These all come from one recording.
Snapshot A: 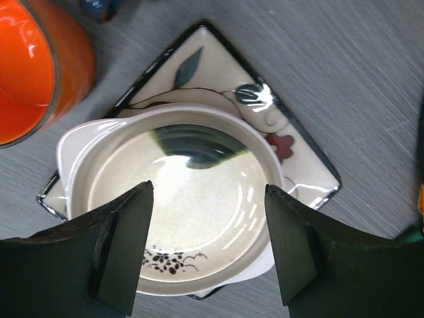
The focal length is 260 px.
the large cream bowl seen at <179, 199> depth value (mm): 229
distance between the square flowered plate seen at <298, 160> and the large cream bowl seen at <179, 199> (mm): 117
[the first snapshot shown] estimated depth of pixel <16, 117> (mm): 175
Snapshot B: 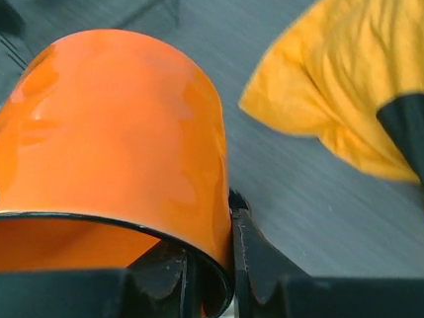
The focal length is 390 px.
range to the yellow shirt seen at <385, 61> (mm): 395
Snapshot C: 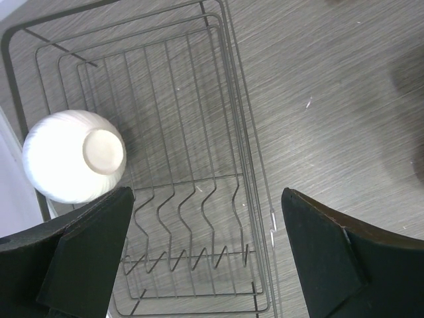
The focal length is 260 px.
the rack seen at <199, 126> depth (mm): 366
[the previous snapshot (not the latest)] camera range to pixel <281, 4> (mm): 558
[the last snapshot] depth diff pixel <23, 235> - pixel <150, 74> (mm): -289
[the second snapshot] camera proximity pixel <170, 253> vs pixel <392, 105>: pixel <170, 253>
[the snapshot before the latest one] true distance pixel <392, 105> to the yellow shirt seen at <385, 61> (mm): 47
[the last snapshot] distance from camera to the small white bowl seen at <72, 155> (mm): 274
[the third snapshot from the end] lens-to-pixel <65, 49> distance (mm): 138
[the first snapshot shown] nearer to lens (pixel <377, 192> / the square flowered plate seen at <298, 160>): square flowered plate seen at <298, 160>
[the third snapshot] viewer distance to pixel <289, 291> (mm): 373
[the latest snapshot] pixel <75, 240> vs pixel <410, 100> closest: pixel <75, 240>
